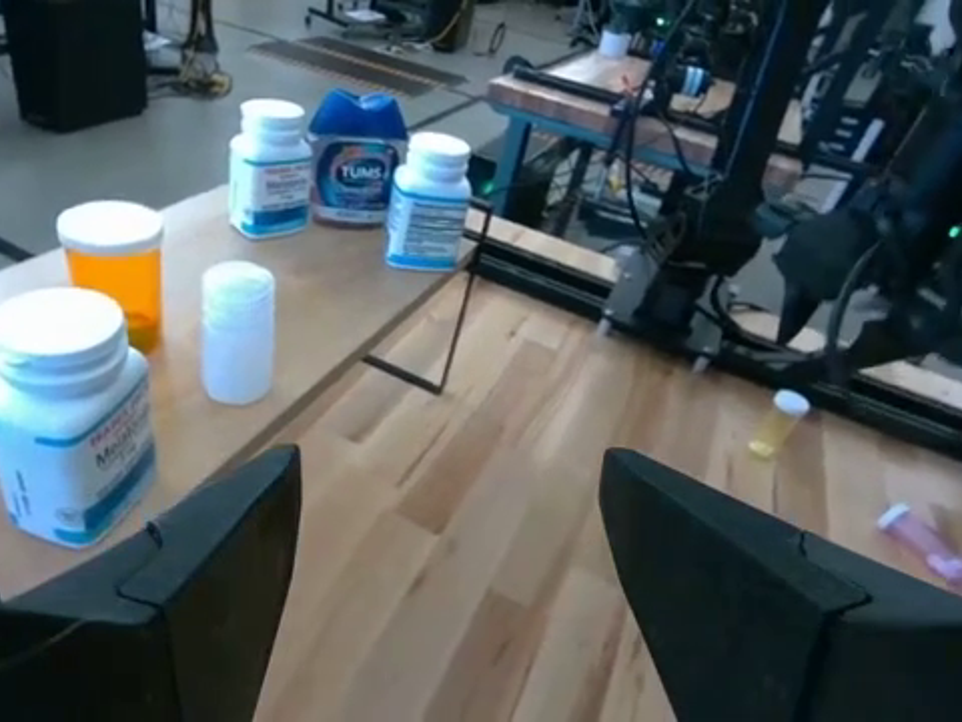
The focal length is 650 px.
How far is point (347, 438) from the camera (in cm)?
51.9
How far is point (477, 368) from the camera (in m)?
0.627
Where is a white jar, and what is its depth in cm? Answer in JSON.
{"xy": [69, 400], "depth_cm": 20.3}
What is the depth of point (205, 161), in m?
3.087
